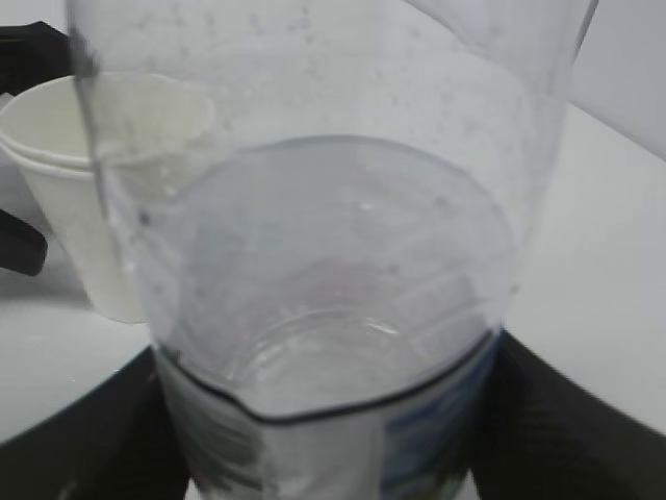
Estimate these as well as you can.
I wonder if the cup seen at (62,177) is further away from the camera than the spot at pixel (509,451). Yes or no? yes
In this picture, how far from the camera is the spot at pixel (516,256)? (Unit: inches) roughly 11.2 inches
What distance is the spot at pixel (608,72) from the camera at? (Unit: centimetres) roughly 41.1 centimetres
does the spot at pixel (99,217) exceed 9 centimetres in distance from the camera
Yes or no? yes
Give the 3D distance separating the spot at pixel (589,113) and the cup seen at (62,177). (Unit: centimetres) roughly 40.9 centimetres
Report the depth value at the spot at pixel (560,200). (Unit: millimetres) roughly 332 millimetres
